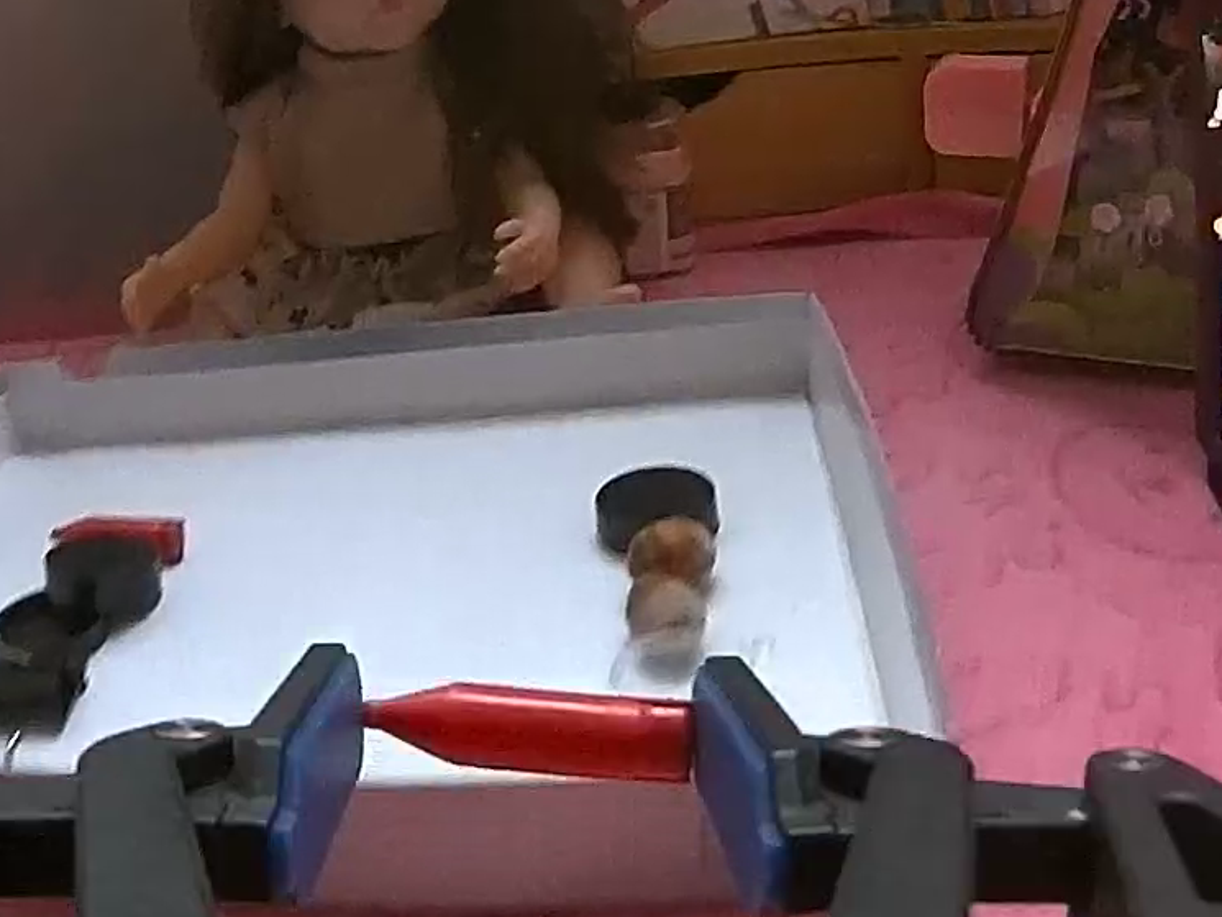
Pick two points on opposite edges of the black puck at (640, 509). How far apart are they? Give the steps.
Actual span ≈ 3.3 cm
Endpoints: (596, 520), (714, 492)
Apparent span = sqrt((714 - 596)^2 + (520 - 492)^2) = 121 px
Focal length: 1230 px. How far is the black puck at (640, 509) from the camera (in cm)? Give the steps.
Distance = focal length * actual span / apparent span = 1230 * 3.3 / 121 = 33.5 cm
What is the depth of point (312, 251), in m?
0.524
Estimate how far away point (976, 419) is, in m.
0.370
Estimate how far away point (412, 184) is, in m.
0.494
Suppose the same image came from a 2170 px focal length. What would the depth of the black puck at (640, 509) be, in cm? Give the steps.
Distance = focal length * actual span / apparent span = 2170 * 3.3 / 121 = 59.2 cm
